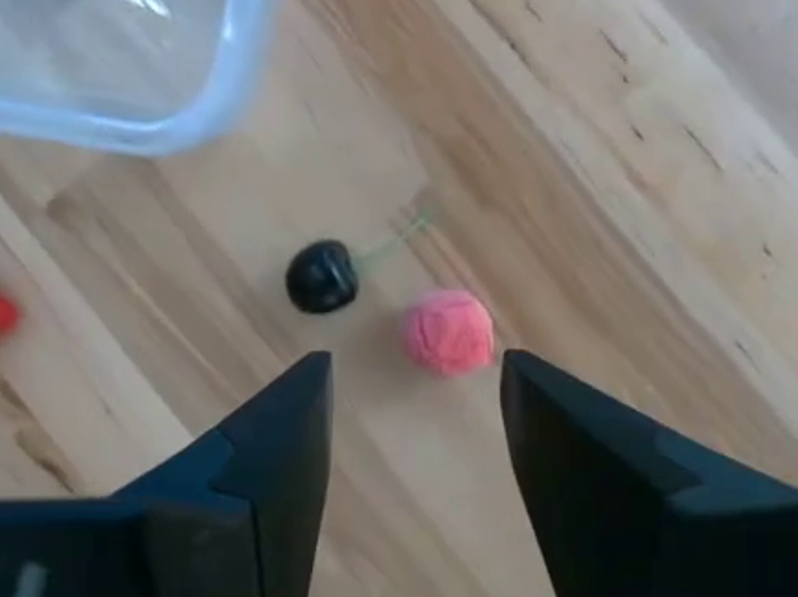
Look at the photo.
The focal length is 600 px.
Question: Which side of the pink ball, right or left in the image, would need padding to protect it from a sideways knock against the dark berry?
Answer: left

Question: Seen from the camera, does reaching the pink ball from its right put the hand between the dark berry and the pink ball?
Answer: no

